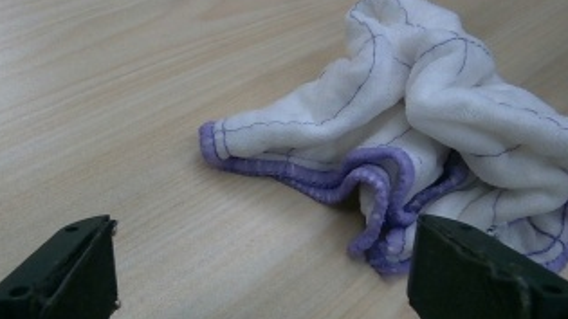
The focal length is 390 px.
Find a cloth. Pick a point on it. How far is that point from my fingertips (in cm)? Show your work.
Where the fingertips would meet: pixel (268, 229), depth ≈ 11.2 cm
Cloth: pixel (408, 130), depth ≈ 14.6 cm
Ahead = object depth - fingertip depth = 14.6 - 11.2 = 3.4 cm
Right of the fingertips ≈ 5.6 cm
Down from the fingertips ≈ -3.5 cm
Distance = √(ahead² + right² + down²) = √(3.4² + 5.6² + (-3.5)²) = 7.4 cm
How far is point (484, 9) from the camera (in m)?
0.267
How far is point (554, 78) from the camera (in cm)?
23.3
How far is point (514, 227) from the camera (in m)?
0.151
